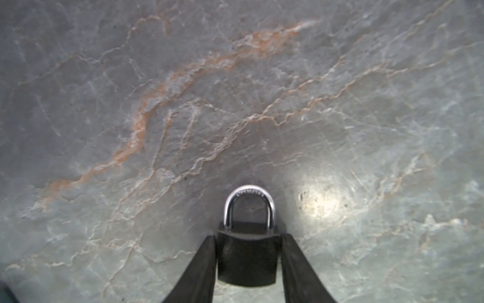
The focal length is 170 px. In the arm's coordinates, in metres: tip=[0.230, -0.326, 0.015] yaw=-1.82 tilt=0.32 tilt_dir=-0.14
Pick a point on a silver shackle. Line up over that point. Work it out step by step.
Silver shackle: at (246, 190)
Spot straight below the gripper: (243, 247)
Offset right in the picture ~ 0.001 m
Offset up in the picture ~ 0.031 m
Picture right, in the arm's axes = (cos(yaw), sin(yaw)) = (cos(-1.82), sin(-1.82)) = (-0.247, -0.969)
Picture up, in the arm's axes = (-sin(yaw), cos(yaw)) = (0.969, -0.247)
Move = offset right * picture right + offset up * picture up = 0.001 * (-0.247, -0.969) + 0.031 * (0.969, -0.247) = (0.030, -0.009) m
New position = tip + move = (0.230, -0.326) + (0.030, -0.009) = (0.260, -0.335) m
Length of the move = sqrt(0.030**2 + (-0.009)**2) = 0.031 m
Lined up before the move (within 0.02 m)? 0.031 >= 0.02, so no
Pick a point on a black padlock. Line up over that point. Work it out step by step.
Black padlock: at (247, 241)
Spot straight below the gripper: (243, 247)
Offset right in the picture ~ 0.003 m
Offset up in the picture ~ 0.010 m
Picture right, in the arm's axes = (cos(yaw), sin(yaw)) = (cos(-1.82), sin(-1.82)) = (-0.247, -0.969)
Picture up, in the arm's axes = (-sin(yaw), cos(yaw)) = (0.969, -0.247)
Move = offset right * picture right + offset up * picture up = 0.003 * (-0.247, -0.969) + 0.010 * (0.969, -0.247) = (0.009, -0.005) m
New position = tip + move = (0.230, -0.326) + (0.009, -0.005) = (0.239, -0.331) m
Length of the move = sqrt(0.009**2 + (-0.005)**2) = 0.010 m
Lined up before the move (within 0.02 m)? 0.010 < 0.02, so yes
